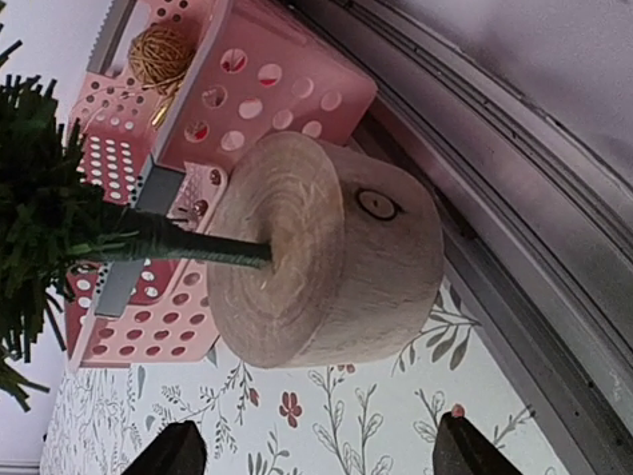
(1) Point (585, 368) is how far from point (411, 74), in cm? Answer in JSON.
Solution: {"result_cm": 18.0}
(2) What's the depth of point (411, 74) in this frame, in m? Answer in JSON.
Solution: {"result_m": 0.241}
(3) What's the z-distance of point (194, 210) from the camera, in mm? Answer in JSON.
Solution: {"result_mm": 184}
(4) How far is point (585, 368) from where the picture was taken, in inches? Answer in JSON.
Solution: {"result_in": 4.9}
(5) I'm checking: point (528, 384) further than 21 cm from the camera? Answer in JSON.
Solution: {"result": false}
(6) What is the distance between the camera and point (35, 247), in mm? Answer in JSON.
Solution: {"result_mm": 86}
